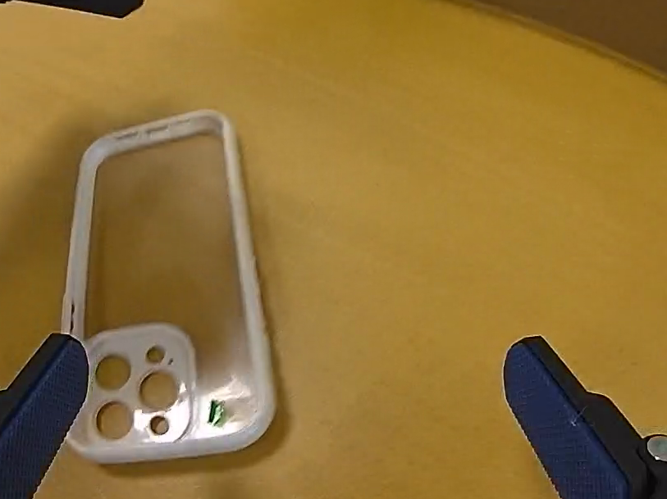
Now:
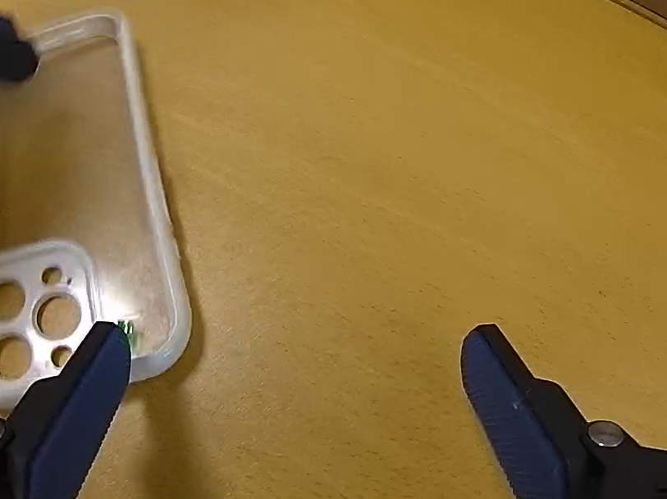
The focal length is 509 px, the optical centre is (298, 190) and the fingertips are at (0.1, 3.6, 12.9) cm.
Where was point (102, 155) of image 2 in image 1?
[205, 246]
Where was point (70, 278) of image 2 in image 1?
[171, 358]
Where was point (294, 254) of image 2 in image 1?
[366, 340]
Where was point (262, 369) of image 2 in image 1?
[335, 442]
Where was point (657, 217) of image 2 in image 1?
out of view
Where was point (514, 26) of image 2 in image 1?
[557, 111]
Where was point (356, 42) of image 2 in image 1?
[417, 133]
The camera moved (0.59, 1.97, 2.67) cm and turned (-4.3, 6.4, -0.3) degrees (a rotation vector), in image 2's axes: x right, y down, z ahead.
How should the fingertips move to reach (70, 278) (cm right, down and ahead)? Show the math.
In image 1: (171, 358)
Lens distortion: too large to triangulate
Depth ~ 14.4 cm
Right of the camera ~ -7.0 cm
Down from the camera ~ 2.7 cm
From the fingertips = (right, down, depth) - fingertips = (-7.0, 2.7, 14.4) - (0.1, 3.6, 12.9) = (-7.1, -0.9, 1.5) cm
Would the fingertips close on that exact spot? no
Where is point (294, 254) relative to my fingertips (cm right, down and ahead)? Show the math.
In image 1: (366, 340)
Lens distortion: too large to triangulate
Depth ~ 14.7 cm
Right of the camera = (x - centre x) * depth / focal length = (294 - 298) * 14.7 / 509 = -0.1 cm
Down from the camera = (y - centre y) * depth / focal length = (254 - 190) * 14.7 / 509 = 1.8 cm
From the fingertips = (right, down, depth) - fingertips = (-0.1, 1.8, 14.7) - (0.1, 3.6, 12.9) = (-0.2, -1.8, 1.8) cm
Would the fingertips close on that exact spot? no
